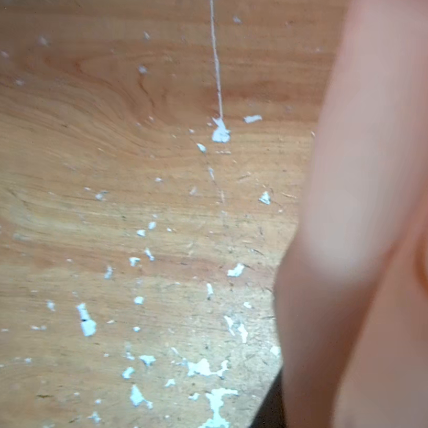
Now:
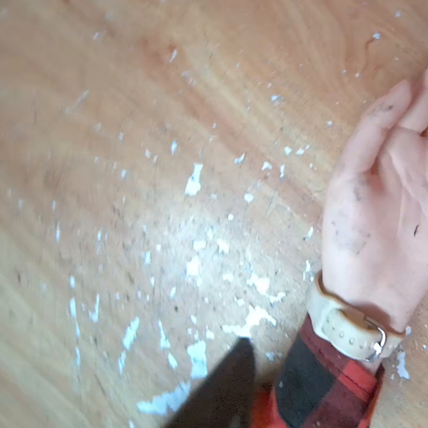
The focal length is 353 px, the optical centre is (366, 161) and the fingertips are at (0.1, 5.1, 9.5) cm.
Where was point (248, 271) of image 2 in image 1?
[183, 364]
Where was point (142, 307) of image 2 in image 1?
out of view
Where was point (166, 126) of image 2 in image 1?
[33, 293]
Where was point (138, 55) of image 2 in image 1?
out of view
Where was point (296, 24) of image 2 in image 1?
[72, 117]
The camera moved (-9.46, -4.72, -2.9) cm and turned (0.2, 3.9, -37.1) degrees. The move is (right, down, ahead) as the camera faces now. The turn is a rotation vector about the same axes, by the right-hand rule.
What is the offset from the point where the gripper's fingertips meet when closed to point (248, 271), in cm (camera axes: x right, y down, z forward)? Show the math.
Same point in image 1: (183, 364)
Lens distortion: small
Without the rotation = (183, 364) rotated by (-0.2, -3.9, 37.1) degrees = (61, 209)
Parallax in x = 61 - 248 = -187 px
Pixels from centre = 61 - 366 = -305 px
Depth = (focal length * move right - pixels from centre * move ahead) / parallax = (353 * (-9.46) - (-305) * (-2.9)) / (-187) = (-3339.38 - 884.5) / (-187) = -4223.88 / (-187) = 22.6 cm
Right of the camera ~ -7.6 cm
Down from the camera ~ 6.6 cm
Offset = (right, down, depth) - fingertips = (-7.6, 6.6, 22.6) - (0.1, 5.1, 9.5) = (-7.7, 1.5, 13.1) cm
Is that point where the fingertips would close? no
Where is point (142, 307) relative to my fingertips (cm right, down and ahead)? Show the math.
Same point in image 1: out of view, so can't triangulate
Depth ~ 23.7 cm
Right of the camera ~ -15.1 cm
Down from the camera ~ 9.2 cm
Offset = (right, down, depth) - fingertips = (-15.1, 9.2, 23.7) - (0.1, 5.1, 9.5) = (-15.2, 4.1, 14.2) cm
Is that point where the fingertips would close? no
